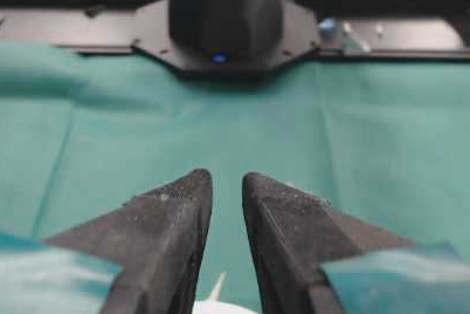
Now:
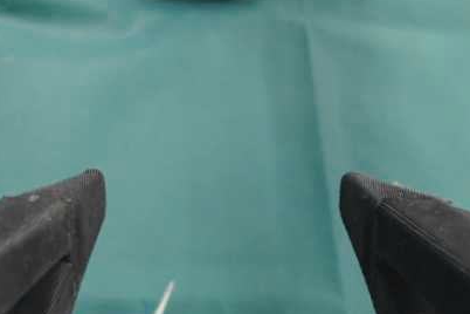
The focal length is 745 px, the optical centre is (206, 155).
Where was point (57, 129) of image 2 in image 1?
[126, 188]
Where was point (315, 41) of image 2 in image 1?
[329, 119]
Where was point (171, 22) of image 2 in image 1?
[212, 109]
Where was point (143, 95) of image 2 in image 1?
[192, 162]
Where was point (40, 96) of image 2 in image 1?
[111, 165]
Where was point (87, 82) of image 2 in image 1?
[147, 154]
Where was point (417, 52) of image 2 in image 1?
[415, 124]
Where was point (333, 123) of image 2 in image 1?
[347, 178]
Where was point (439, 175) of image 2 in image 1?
[435, 213]
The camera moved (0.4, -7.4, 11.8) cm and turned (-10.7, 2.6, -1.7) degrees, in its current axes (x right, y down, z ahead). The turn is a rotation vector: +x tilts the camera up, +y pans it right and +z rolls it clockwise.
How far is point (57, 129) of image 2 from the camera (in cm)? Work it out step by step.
In image 1: (126, 188)
Lens distortion: small
Corrected for the turn = (126, 188) rotated by (10.7, -2.6, 1.7) degrees = (92, 45)
Parallax in y = 45 - 129 = -84 px
Pixels from centre = 45 - 155 = -110 px
Depth = (focal length × move down - pixels from centre × move ahead) / parallax = (745 × (-7.4) - (-110) × 11.8) / (-84) = (-5513 - (-1298)) / (-84) = -4215 / (-84) = 50.2 cm
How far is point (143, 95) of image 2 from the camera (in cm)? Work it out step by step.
In image 1: (192, 162)
Lens distortion: small
Corrected for the turn = (192, 162) rotated by (10.7, -2.6, 1.7) degrees = (159, 20)
Parallax in y = 20 - 95 = -75 px
Pixels from centre = 20 - 155 = -135 px
Depth = (focal length × move down - pixels from centre × move ahead) / parallax = (745 × (-7.4) - (-135) × 11.8) / (-75) = (-5513 - (-1593)) / (-75) = -3920 / (-75) = 52.3 cm
